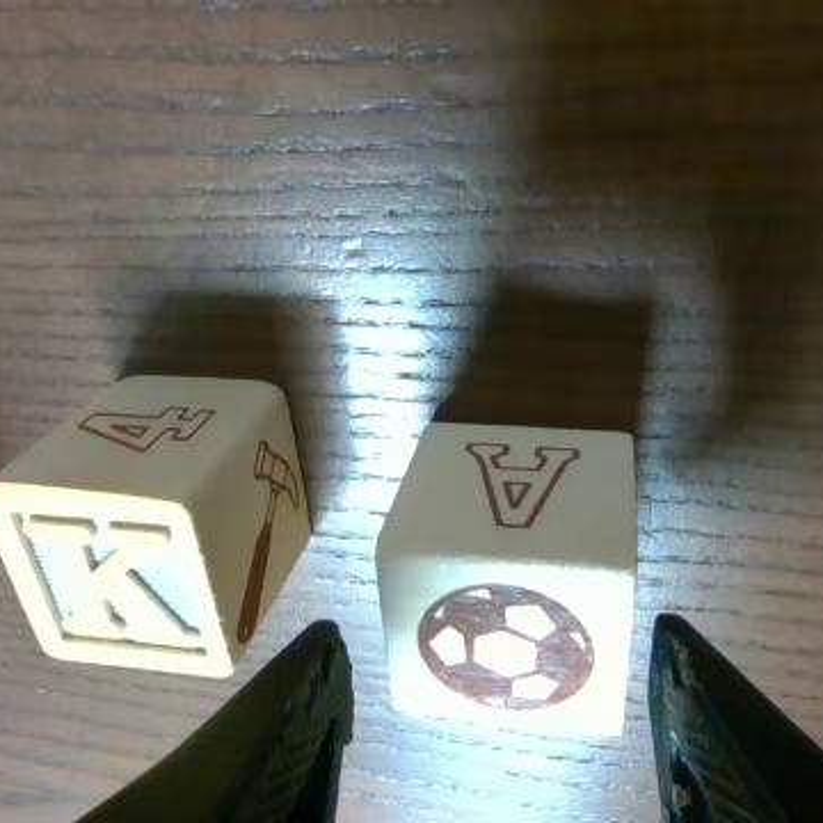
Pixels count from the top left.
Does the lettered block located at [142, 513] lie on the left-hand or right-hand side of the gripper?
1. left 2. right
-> 1
